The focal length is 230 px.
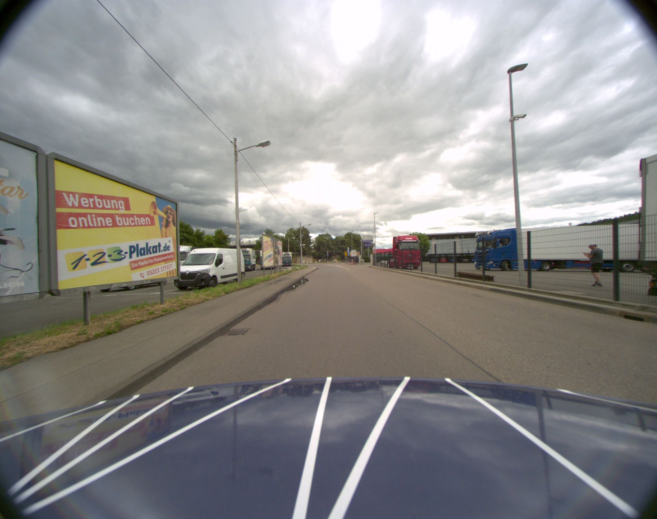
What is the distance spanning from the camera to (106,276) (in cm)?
553

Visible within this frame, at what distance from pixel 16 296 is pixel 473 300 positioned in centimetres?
1166

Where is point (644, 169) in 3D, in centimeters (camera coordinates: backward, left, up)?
(-636, -869, 254)

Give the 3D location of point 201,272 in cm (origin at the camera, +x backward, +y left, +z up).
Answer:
(-1251, 694, -59)

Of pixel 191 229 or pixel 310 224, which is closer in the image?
pixel 310 224

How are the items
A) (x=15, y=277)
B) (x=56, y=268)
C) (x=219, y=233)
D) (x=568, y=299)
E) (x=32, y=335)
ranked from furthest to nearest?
(x=219, y=233), (x=568, y=299), (x=32, y=335), (x=56, y=268), (x=15, y=277)

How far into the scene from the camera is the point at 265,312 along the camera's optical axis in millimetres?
7755

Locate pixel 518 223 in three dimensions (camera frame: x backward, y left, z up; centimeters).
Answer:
(-941, -772, 157)

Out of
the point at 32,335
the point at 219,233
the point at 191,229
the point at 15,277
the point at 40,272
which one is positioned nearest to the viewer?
the point at 15,277

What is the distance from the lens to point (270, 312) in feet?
25.5

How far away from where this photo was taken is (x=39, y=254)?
422 cm

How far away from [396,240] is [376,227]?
555 inches

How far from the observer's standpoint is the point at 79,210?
4939mm

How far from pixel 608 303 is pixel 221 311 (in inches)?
450

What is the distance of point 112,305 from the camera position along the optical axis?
30.5ft

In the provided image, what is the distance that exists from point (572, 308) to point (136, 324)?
11605mm

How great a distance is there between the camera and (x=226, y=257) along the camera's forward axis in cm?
1499

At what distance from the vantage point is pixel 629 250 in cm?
1913

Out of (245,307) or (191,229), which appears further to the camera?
(191,229)

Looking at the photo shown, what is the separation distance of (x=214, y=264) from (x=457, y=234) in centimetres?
8424

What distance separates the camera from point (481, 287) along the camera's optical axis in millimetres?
10726

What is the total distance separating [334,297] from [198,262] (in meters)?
9.80

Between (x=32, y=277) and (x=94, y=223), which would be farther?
(x=94, y=223)
